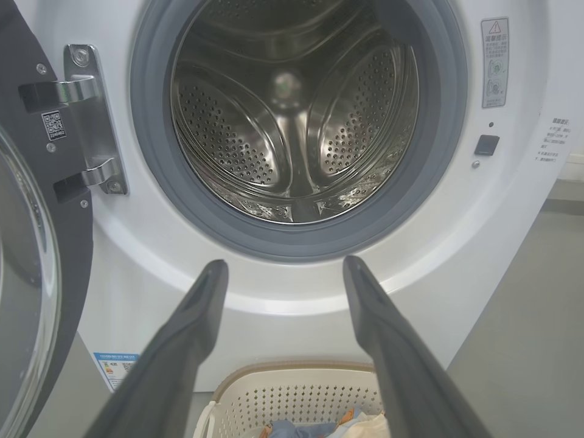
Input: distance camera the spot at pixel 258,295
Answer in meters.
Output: 0.418 m
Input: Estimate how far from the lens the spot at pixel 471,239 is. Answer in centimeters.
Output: 37.5 cm
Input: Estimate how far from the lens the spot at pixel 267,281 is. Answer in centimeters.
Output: 40.9 cm
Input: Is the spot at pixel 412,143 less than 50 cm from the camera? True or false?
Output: true
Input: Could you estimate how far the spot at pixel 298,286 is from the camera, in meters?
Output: 0.419 m
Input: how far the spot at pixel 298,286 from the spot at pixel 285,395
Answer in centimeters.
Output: 19.5 cm
